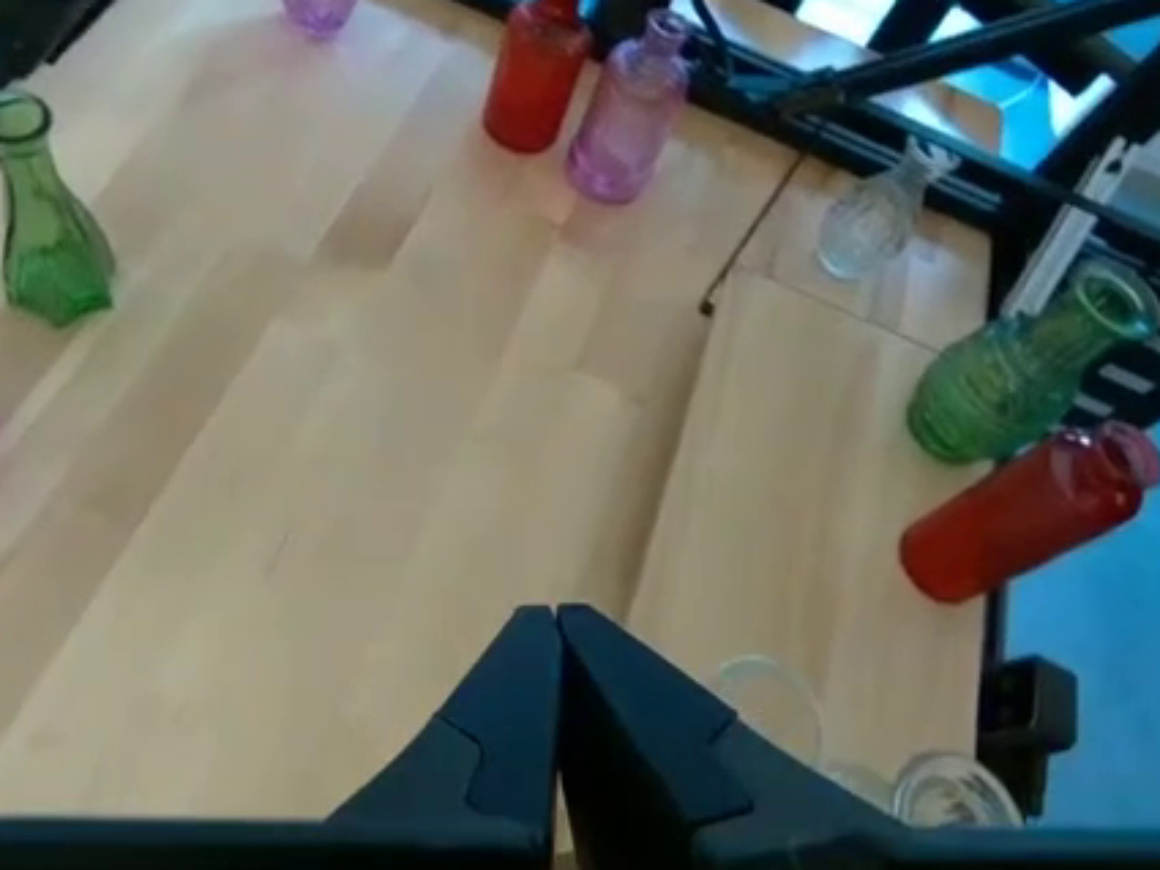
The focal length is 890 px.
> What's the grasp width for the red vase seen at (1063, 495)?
4.9 cm
